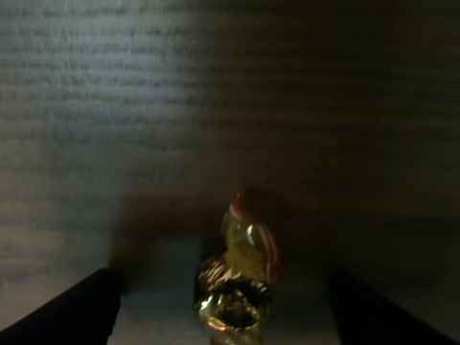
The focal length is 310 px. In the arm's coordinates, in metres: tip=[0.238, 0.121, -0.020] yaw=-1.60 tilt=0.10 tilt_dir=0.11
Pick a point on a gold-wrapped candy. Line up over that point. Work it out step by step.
Gold-wrapped candy: pixel (241, 268)
Where the gripper would land: (229, 271)
Gap right in the image ≈ 0.004 m
Gap up in the image ≈ 0.012 m
Image right, in the arm's axes = (cos(yaw), sin(yaw)) = (cos(-1.60), sin(-1.60)) = (-0.029, -1.000)
Image up, in the arm's axes = (-sin(yaw), cos(yaw)) = (1.000, -0.029)
Move = gap right · image right + gap up · image up = 0.004 · (-0.029, -1.000) + 0.012 · (1.000, -0.029) = (0.012, -0.004) m
Target = tip + move = (0.238, 0.121) + (0.012, -0.004) = (0.250, 0.117) m
Distance to move = √(0.012² + (-0.004)²) = 0.013 m
Lined up already (within 0.02 m)? 0.013 < 0.02, so yes
